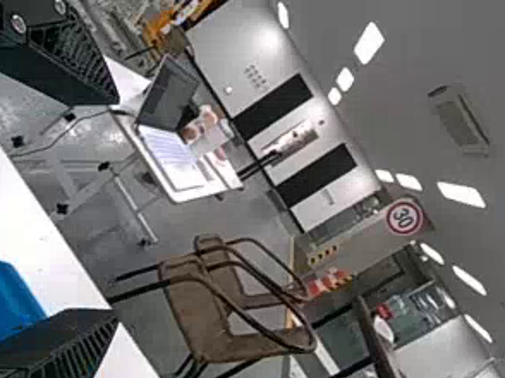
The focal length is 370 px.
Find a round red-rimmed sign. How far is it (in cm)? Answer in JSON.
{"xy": [404, 217], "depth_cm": 471.1}
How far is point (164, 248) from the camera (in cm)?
254.8
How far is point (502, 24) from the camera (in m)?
2.611
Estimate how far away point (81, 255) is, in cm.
174.0
